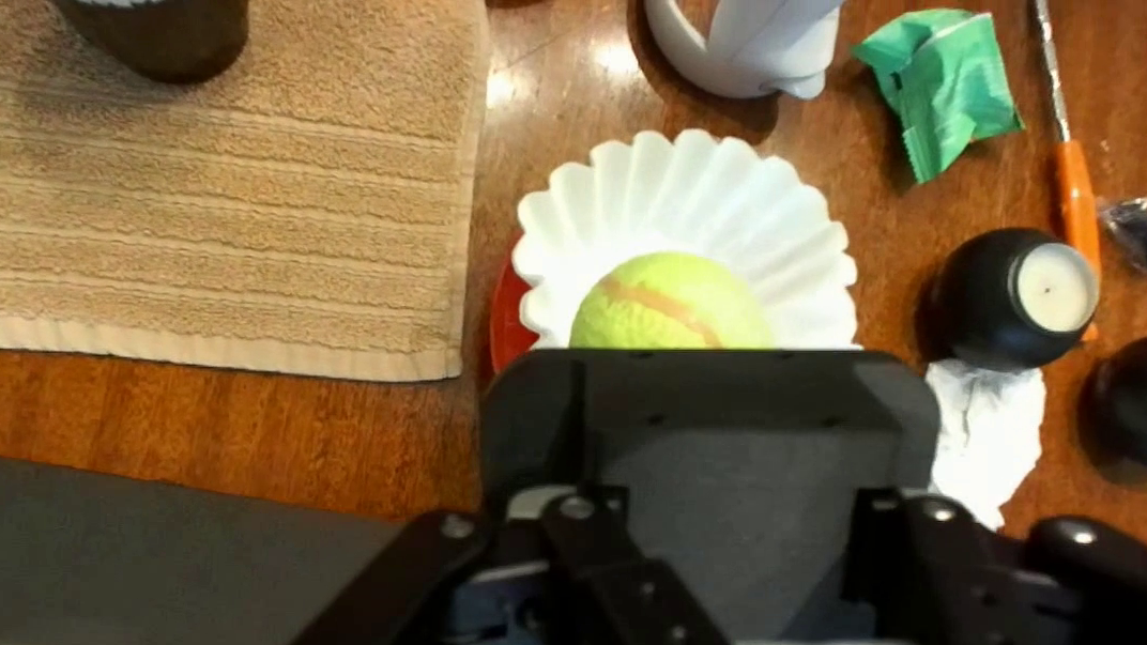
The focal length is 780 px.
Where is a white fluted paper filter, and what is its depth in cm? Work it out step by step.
Location: (690, 196)
Edge pixels: (521, 238), (846, 239)
Span in pixels = √((846 - 521)² + (239 - 238)²) = 325 px
Physical span ≈ 12.6 cm
Depth = focal length · physical span / span in pixels = 780 · 12.6 / 325 = 30.2 cm
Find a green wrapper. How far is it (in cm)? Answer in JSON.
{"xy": [932, 55], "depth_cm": 36.3}
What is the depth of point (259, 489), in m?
0.326
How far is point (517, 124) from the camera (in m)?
0.359
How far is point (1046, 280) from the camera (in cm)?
34.3
